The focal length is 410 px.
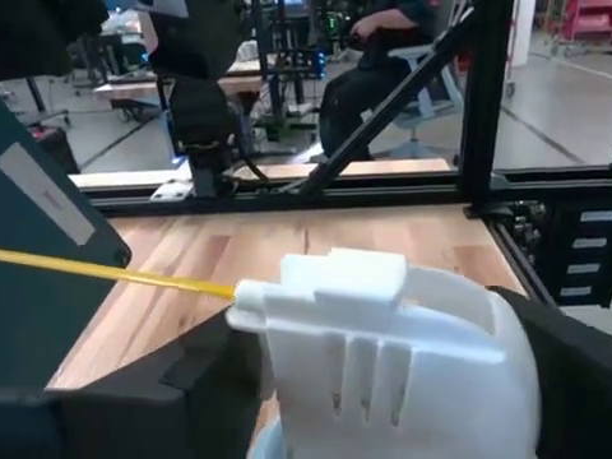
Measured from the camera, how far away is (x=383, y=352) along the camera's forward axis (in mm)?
72

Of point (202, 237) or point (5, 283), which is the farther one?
point (202, 237)

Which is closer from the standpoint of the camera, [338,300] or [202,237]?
[338,300]

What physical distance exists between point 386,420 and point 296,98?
3569mm

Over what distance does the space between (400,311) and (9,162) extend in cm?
18.6

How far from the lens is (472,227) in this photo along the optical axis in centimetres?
51.2

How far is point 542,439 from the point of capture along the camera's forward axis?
7.8cm

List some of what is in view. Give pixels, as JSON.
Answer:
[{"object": "yellow straw", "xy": [87, 265]}]

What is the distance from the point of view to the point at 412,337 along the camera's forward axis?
0.07 m

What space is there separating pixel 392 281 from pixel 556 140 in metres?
3.52

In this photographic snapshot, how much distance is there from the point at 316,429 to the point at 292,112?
3496 millimetres

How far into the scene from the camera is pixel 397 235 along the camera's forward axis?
50.8 cm

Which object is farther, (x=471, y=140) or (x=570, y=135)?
(x=570, y=135)

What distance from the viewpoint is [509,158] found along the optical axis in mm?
2748

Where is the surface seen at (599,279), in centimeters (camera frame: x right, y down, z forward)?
(45.4, 7.8, 59.3)

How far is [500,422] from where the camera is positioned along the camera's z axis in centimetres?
7.0

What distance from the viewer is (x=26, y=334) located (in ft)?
0.69

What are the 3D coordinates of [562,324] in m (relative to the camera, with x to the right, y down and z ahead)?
(0.050, 0.019, 0.076)
